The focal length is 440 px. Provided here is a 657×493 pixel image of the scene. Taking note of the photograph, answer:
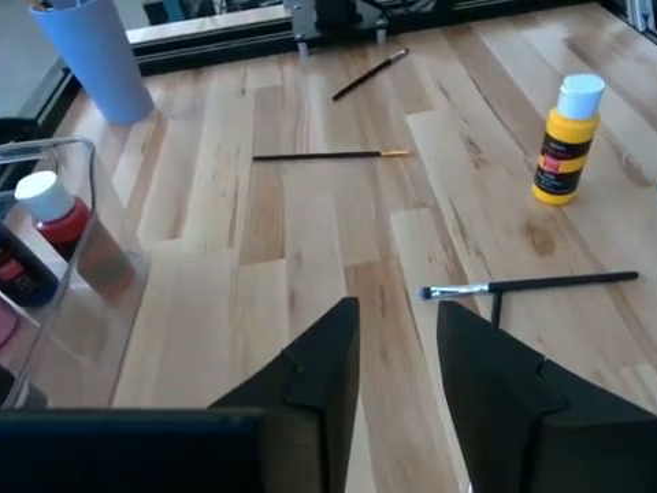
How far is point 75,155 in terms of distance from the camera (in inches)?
12.86

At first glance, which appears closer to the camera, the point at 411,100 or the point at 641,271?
the point at 641,271

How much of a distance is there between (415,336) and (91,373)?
222 mm

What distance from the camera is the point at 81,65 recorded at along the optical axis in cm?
49.1

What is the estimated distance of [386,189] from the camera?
0.394 metres

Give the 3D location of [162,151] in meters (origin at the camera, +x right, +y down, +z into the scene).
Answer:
(-0.178, -0.103, 0.493)

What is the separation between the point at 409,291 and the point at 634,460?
279 mm

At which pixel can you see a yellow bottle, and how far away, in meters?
(565, 137), 0.305 meters

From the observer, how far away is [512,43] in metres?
0.544

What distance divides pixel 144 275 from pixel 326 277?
149mm

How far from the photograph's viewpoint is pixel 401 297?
0.314m

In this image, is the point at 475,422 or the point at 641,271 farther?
the point at 641,271

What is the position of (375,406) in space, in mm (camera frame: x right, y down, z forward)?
(29, 96, 265)

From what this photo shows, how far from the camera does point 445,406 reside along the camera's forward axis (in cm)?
25.7

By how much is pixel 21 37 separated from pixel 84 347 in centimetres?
393.4

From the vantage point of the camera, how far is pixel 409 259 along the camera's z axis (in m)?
0.337

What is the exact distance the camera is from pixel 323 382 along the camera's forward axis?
0.065 metres

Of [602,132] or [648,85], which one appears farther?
[648,85]
